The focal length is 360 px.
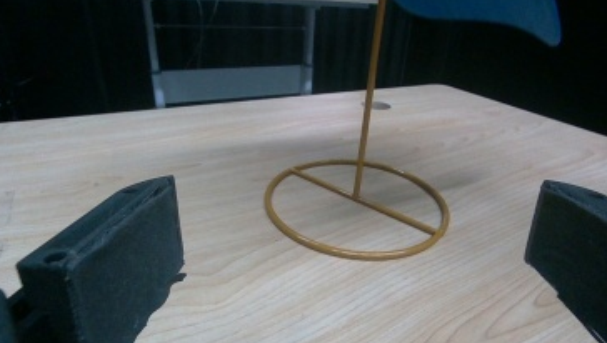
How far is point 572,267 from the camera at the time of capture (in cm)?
7.3

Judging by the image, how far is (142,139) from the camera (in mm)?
428

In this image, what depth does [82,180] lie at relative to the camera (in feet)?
1.103

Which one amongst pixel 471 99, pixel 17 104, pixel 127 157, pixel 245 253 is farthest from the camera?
pixel 17 104

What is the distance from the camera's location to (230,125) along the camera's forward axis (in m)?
0.484

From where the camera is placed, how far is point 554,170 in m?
0.404

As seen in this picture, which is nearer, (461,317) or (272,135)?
(461,317)

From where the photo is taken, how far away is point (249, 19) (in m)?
1.915

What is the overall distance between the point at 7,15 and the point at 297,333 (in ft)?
6.381

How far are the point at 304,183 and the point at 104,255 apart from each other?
288mm

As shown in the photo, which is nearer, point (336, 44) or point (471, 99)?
point (471, 99)

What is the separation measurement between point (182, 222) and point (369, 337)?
166 mm

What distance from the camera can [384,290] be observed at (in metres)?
0.226

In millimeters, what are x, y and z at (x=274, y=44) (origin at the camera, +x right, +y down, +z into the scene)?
(-159, -705, 2027)

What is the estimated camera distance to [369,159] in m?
0.407

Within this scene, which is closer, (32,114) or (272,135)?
(272,135)

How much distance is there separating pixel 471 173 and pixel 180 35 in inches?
69.18

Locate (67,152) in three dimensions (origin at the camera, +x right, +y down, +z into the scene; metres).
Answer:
(-0.246, -0.020, 0.389)

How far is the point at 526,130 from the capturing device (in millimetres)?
529

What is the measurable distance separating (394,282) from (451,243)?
0.069 metres

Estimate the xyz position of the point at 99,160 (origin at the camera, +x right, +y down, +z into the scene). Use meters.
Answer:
(-0.206, -0.011, 0.374)

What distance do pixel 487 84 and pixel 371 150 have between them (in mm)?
1307

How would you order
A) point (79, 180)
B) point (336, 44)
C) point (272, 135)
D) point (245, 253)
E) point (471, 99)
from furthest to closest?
point (336, 44), point (471, 99), point (272, 135), point (79, 180), point (245, 253)
